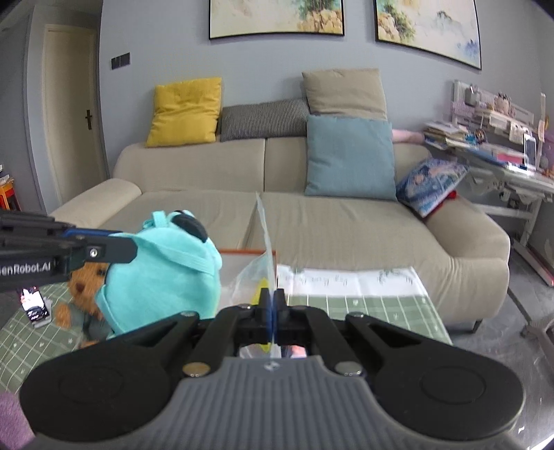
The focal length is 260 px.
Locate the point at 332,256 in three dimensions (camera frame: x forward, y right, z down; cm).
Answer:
(76.3, 17.7, 6.8)

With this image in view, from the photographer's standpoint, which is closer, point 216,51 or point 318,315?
point 318,315

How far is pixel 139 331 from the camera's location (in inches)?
3.00

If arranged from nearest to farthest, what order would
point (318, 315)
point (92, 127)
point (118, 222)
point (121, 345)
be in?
point (121, 345) → point (318, 315) → point (118, 222) → point (92, 127)

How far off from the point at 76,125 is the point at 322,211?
2849mm

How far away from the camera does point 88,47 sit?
1.832 meters

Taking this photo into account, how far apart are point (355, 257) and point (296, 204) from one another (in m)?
0.398

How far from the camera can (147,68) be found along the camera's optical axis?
1.259m

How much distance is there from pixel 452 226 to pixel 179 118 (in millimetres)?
1425

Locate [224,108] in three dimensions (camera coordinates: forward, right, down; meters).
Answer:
(1.324, -0.275, -0.702)

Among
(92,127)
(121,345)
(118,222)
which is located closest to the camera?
(121,345)

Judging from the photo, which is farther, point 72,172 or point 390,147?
point 72,172

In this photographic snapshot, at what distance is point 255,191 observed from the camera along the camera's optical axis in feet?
4.299

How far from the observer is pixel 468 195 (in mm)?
1116

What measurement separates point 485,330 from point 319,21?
1.786 meters

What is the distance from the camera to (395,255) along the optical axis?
751 millimetres

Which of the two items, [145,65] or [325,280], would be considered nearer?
[325,280]

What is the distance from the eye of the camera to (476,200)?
1238 millimetres

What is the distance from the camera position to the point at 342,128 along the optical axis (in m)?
1.135

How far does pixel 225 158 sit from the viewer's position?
1.291 metres

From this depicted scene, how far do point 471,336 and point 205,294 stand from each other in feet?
3.974

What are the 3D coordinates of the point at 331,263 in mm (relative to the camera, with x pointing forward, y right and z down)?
(739, 169, 88)

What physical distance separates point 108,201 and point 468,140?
1.964 metres
